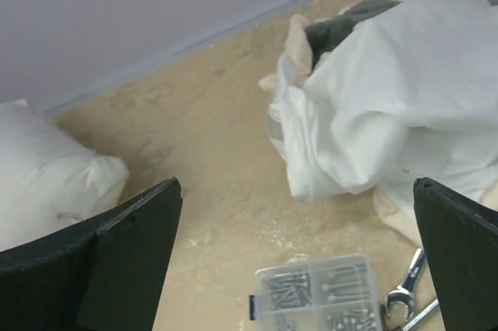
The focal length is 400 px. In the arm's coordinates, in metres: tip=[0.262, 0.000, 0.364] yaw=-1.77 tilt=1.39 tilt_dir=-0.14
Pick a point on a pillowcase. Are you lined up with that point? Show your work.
Pillowcase: pixel (429, 108)
Spot straight below the gripper: (399, 310)
Offset right in the image ≈ 0.065 m
Offset up in the image ≈ 0.172 m
Image right, in the arm's axes = (cos(yaw), sin(yaw)) = (cos(-1.77), sin(-1.77)) = (-0.198, -0.980)
Image up, in the arm's axes = (-sin(yaw), cos(yaw)) = (0.980, -0.198)
Move = offset right × image right + offset up × image up = 0.065 × (-0.198, -0.980) + 0.172 × (0.980, -0.198) = (0.156, -0.098) m
Target = tip + move = (0.262, 0.000) + (0.156, -0.098) = (0.418, -0.098) m
Length of the move = √(0.156² + (-0.098)²) = 0.184 m
Lined up (within 0.02 m)? 0.184 ≥ 0.02, so no
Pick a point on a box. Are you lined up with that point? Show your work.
Box: pixel (319, 300)
Spot straight below the gripper: (399, 310)
Offset right in the image ≈ -0.082 m
Offset up in the image ≈ 0.010 m
Image right, in the arm's axes = (cos(yaw), sin(yaw)) = (cos(-1.77), sin(-1.77)) = (-0.198, -0.980)
Image up, in the arm's axes = (-sin(yaw), cos(yaw)) = (0.980, -0.198)
Move = offset right × image right + offset up × image up = -0.082 × (-0.198, -0.980) + 0.010 × (0.980, -0.198) = (0.026, 0.078) m
Target = tip + move = (0.262, 0.000) + (0.026, 0.078) = (0.288, 0.078) m
Length of the move = √(0.026² + 0.078²) = 0.082 m
Lined up (within 0.02 m)? 0.082 ≥ 0.02, so no
